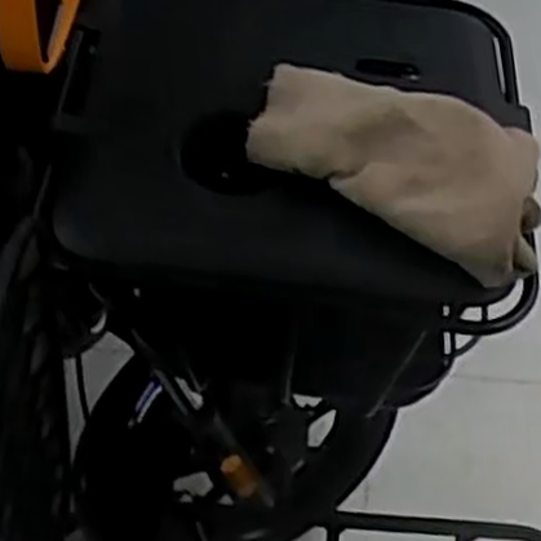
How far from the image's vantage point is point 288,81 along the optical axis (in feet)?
2.11

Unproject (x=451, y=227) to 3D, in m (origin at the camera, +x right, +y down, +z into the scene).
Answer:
(0.105, -0.025, 0.580)

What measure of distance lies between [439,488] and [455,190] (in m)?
0.75

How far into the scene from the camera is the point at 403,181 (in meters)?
0.61

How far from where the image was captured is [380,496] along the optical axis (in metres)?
1.25

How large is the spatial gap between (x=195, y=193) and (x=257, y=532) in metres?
0.59

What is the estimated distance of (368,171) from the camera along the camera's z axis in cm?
60.8

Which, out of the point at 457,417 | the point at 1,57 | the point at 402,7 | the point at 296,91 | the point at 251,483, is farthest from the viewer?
the point at 457,417

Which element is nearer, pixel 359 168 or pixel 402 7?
pixel 359 168

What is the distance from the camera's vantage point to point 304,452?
1132 mm

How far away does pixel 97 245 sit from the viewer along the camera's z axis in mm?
603

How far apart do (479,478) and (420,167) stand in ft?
2.50

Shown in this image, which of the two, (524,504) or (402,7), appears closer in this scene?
(402,7)

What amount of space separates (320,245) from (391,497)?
2.403 feet

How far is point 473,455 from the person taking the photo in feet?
4.16

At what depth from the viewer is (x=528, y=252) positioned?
592 millimetres

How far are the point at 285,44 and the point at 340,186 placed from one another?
0.23 meters

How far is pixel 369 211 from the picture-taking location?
0.60 metres

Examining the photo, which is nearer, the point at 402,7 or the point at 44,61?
the point at 44,61

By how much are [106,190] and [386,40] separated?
0.927 feet

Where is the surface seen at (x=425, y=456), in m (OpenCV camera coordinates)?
(0.195, 0.234, 1.261)

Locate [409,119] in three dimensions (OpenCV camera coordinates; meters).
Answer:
(0.085, -0.093, 0.608)

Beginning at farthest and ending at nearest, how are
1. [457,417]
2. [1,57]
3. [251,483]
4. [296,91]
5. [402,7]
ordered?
[457,417], [251,483], [402,7], [296,91], [1,57]
